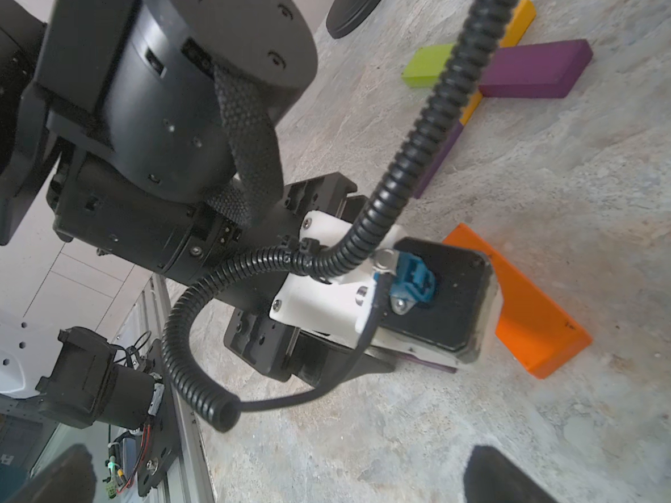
### how far in front of the tool tip is the green block near (426, 65), along the approach
A) 58.7 cm
B) 30.7 cm
B

### I need to line up with the purple block near (536, 70). How far sideways?
A) right: 16.3 cm
B) left: 16.3 cm
A

### Which direction, left or right, aligns the end effector with the orange block near (540, 332)?
A) left
B) right
B

